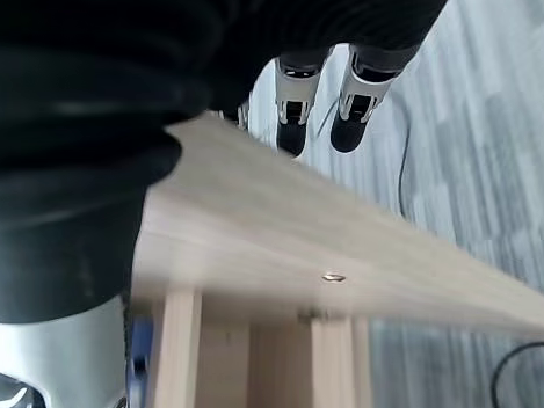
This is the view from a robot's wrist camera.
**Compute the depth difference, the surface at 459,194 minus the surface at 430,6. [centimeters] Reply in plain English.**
It's 71.0 cm deeper.

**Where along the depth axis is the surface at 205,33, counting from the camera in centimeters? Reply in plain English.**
Around 6.2 cm.

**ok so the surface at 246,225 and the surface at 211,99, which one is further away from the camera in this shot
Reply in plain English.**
I'd go with the surface at 246,225.

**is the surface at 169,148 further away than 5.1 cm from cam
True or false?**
True

